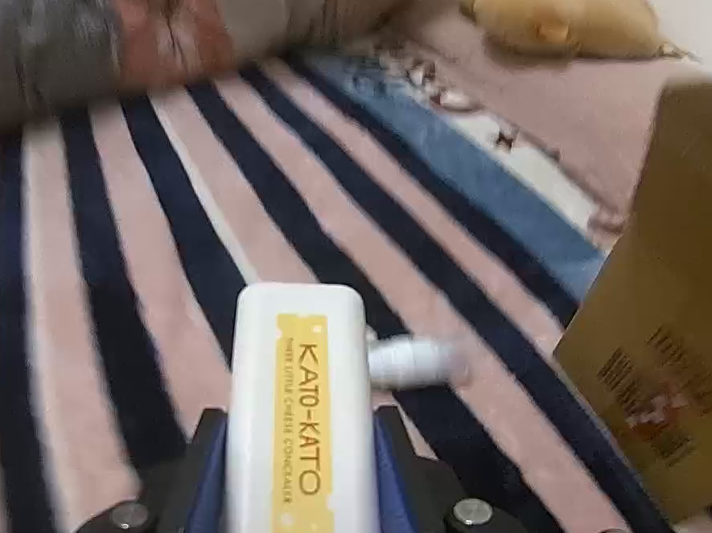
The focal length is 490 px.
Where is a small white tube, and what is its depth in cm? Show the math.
Location: (411, 362)
Edge pixels: (411, 336), (417, 386)
Apparent span = sqrt((417 - 411)**2 + (386 - 336)**2) = 50 px
Actual span ~ 2.5 cm
Depth = focal length * actual span / apparent span = 490 * 2.5 / 50 = 24.5 cm
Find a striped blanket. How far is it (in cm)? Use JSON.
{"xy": [77, 328], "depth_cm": 27.5}
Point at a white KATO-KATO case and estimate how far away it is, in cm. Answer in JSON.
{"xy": [302, 440], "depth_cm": 10.6}
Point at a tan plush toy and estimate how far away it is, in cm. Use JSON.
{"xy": [560, 6], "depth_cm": 40.5}
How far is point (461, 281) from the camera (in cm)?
31.6
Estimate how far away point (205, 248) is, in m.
0.329
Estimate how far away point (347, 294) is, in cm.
13.4
